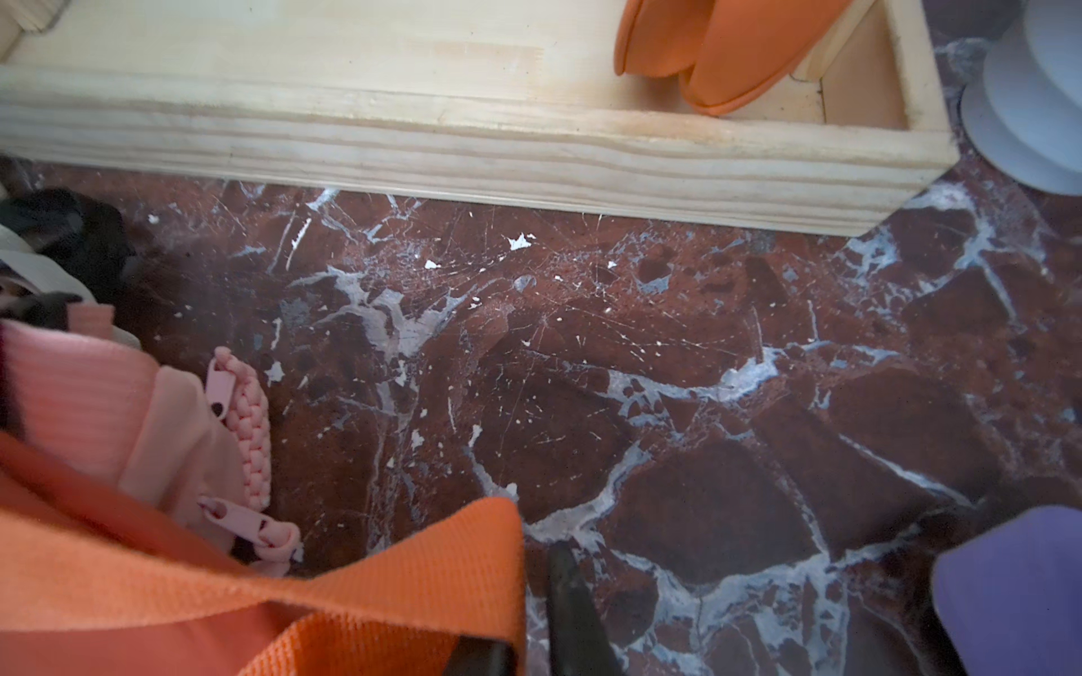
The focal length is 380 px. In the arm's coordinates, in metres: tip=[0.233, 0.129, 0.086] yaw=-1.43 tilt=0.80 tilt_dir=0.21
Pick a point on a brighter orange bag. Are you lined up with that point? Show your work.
Brighter orange bag: pixel (734, 45)
Where the gripper would land if lowered vertically: (542, 523)
Offset right in the picture: about 0.063 m
Offset up in the picture: about 0.138 m
Picture right, in the arm's axes = (cos(yaw), sin(yaw)) = (cos(-1.43), sin(-1.43)) = (0.140, -0.990)
Picture up, in the arm's axes = (-sin(yaw), cos(yaw)) = (0.990, 0.140)
Move = offset right * picture right + offset up * picture up = 0.063 * (0.140, -0.990) + 0.138 * (0.990, 0.140) = (0.145, -0.043) m
Goal = tip + move = (0.233, 0.129) + (0.145, -0.043) = (0.378, 0.086) m
Distance to move = sqrt(0.145^2 + (-0.043)^2) = 0.151 m
Lined up (within 0.02 m)? 0.151 >= 0.02, so no
